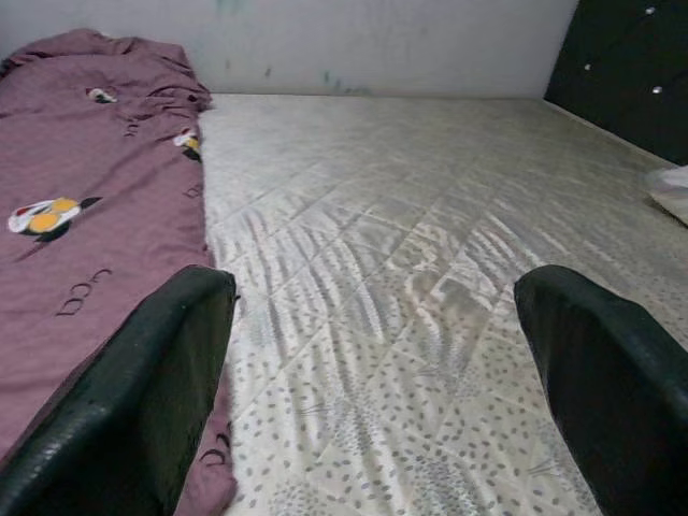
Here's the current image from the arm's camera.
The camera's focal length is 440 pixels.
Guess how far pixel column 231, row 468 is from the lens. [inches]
about 15.9 in
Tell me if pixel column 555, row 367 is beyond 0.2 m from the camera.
no
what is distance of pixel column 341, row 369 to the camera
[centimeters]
about 52.0 cm
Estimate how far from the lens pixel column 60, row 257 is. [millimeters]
about 602 mm
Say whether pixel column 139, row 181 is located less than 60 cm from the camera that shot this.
no
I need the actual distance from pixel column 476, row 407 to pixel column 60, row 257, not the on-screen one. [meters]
about 0.580 m
